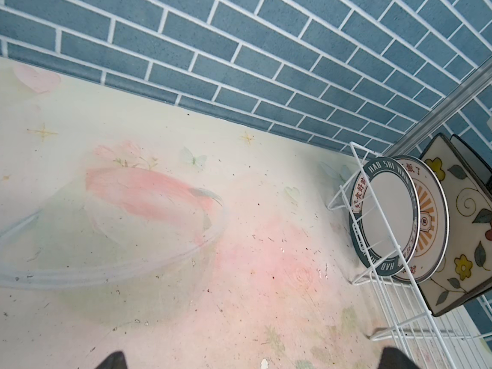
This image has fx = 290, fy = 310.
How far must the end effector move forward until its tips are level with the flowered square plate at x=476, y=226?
It's 28.2 centimetres.
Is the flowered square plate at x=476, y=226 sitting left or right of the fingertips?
Going by the photo, right.
